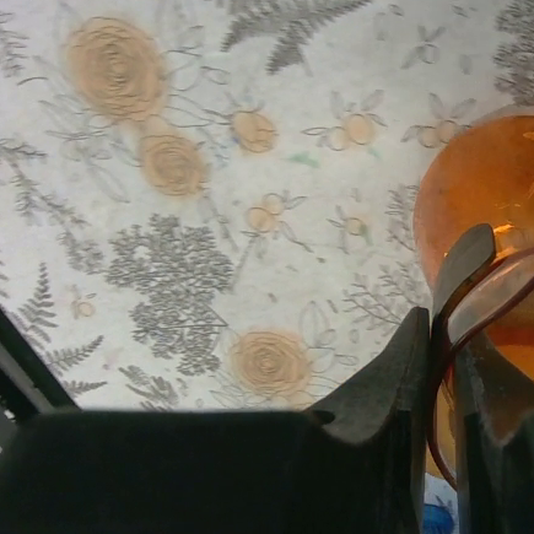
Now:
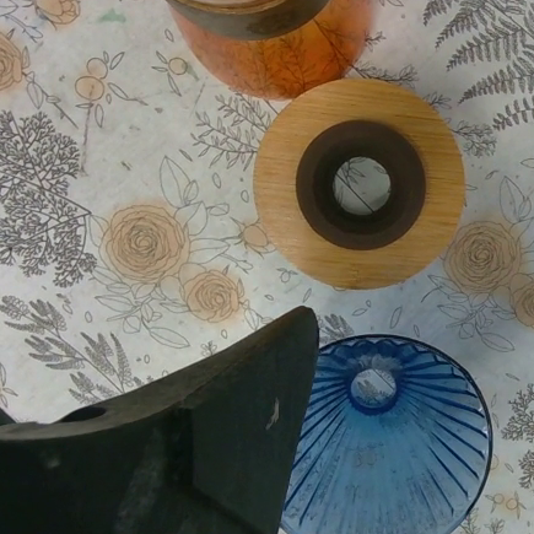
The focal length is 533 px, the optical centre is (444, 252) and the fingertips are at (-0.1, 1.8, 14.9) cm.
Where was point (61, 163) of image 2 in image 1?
[213, 277]
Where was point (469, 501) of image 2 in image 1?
out of view
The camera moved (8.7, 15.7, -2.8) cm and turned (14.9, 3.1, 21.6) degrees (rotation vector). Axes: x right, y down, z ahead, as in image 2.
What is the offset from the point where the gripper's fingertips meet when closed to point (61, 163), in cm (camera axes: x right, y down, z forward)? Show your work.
Same point in image 1: (213, 277)
Lens distortion: small
Corrected for the turn = (213, 277) rotated by (-14.9, -3.1, -21.6) degrees = (216, 520)
Shift in y = 520 - 163 = 357 px
Pixels from centre = 520 - 252 = 268 px
Depth = (focal length * move down - pixels from centre * move ahead) / shift = (533 * 15.7 - 268 * (-2.8)) / 357 = (8368.1 - (-750.4)) / 357 = 9118.5 / 357 = 25.5 cm
Right of the camera ~ -18.6 cm
Down from the camera ~ -4.3 cm
From the fingertips = (right, down, depth) - fingertips = (-18.6, -4.3, 25.5) - (-0.1, 1.8, 14.9) = (-18.5, -6.1, 10.6) cm
If I closed now, would that point be between the fingertips? no
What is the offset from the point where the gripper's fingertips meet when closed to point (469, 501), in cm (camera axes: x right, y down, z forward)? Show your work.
Same point in image 1: out of view, so can't triangulate
Depth ~ 22.1 cm
Right of the camera = (x - centre x) * depth / focal length = (469 - 444) * 22.1 / 533 = 1.0 cm
Down from the camera = (y - centre y) * depth / focal length = (501 - 252) * 22.1 / 533 = 10.3 cm
From the fingertips = (right, down, depth) - fingertips = (1.0, 10.3, 22.1) - (-0.1, 1.8, 14.9) = (1.1, 8.5, 7.2) cm
If I closed now, would that point be between the fingertips? no
